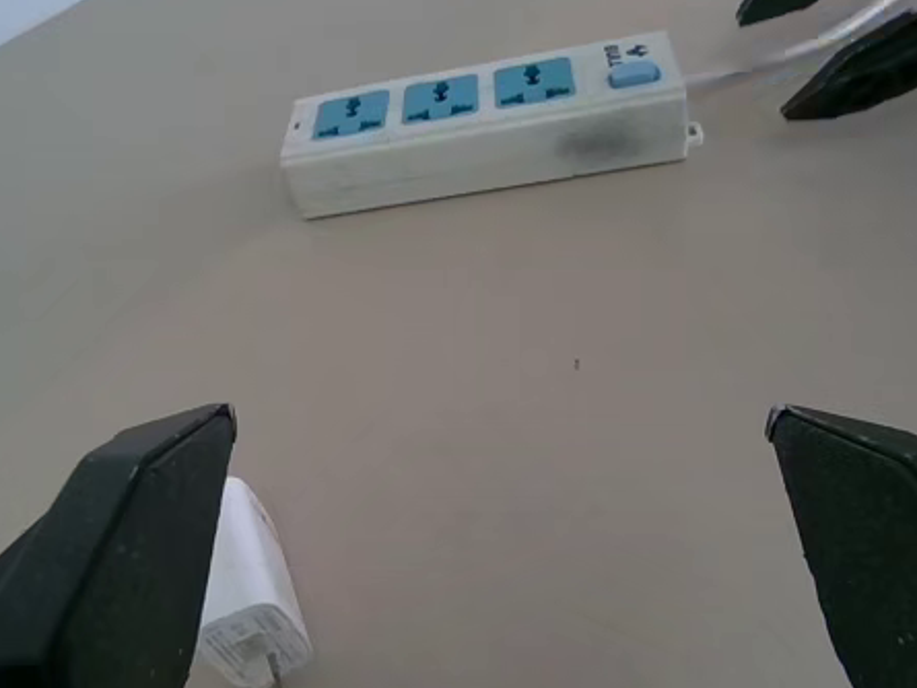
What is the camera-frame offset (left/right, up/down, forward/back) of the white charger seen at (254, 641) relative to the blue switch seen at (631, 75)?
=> 5.0 inches to the left / 7.4 inches down / 4.5 inches back
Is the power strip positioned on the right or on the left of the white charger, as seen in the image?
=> right
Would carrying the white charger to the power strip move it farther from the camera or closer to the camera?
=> farther
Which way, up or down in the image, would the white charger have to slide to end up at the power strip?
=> up
